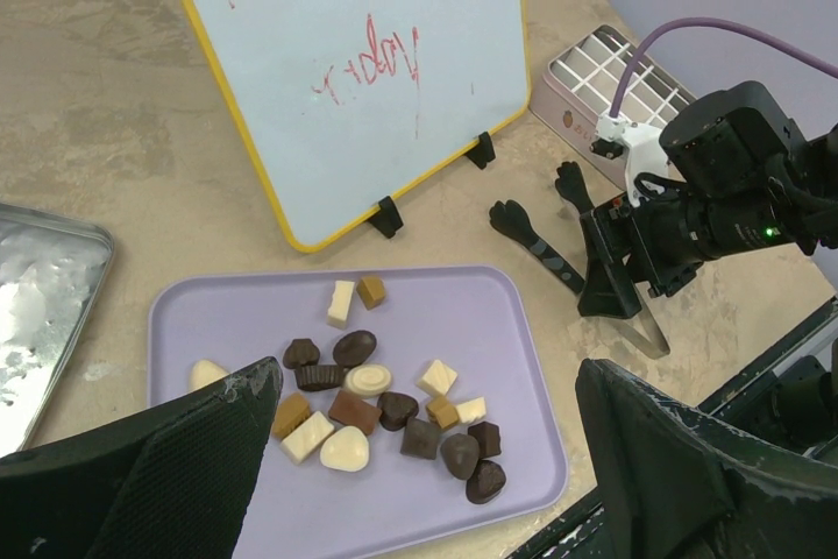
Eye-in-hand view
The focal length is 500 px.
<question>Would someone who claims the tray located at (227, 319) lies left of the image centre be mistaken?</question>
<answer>No.</answer>
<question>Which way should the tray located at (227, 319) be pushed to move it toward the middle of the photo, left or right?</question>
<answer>Right.</answer>
